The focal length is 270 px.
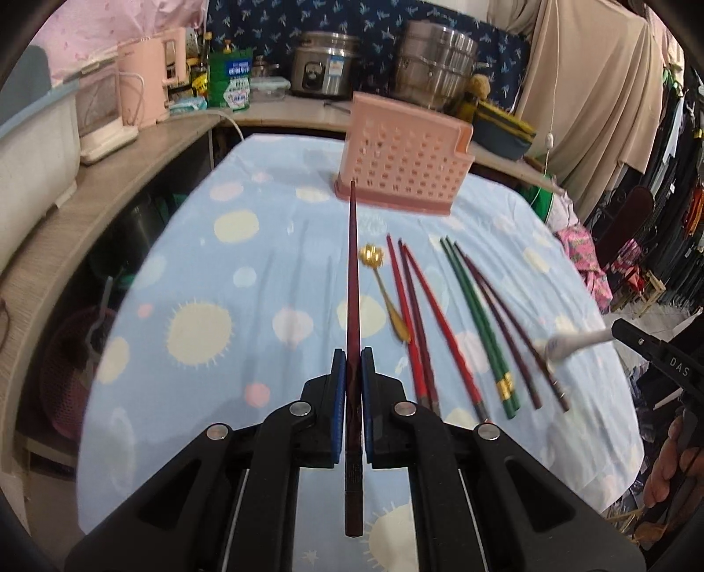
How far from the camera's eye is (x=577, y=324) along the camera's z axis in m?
0.297

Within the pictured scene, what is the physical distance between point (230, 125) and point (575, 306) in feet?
2.641

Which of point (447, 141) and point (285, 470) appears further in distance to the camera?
point (447, 141)

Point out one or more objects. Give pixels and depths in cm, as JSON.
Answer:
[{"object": "small spoon", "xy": [383, 286], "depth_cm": 27.3}, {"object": "basket", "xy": [403, 174], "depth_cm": 33.8}]

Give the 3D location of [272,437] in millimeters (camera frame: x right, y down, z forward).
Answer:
(-22, 41, 63)

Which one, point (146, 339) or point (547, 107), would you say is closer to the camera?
point (146, 339)

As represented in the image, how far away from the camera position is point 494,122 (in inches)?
25.45

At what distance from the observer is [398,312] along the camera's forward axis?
0.839ft

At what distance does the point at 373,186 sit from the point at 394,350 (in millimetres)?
227

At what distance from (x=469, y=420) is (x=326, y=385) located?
6.58 inches

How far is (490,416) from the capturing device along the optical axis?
0.646 feet

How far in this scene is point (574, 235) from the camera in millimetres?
784

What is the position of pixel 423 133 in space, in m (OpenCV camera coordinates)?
(0.088, -0.189, 0.292)

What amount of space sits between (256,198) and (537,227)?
0.541 metres

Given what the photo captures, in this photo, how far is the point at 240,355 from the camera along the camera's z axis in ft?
0.640

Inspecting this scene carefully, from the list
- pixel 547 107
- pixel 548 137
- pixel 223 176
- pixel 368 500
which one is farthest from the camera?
pixel 547 107

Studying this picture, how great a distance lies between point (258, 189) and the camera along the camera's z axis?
0.338 m

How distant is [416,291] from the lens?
10.99 inches
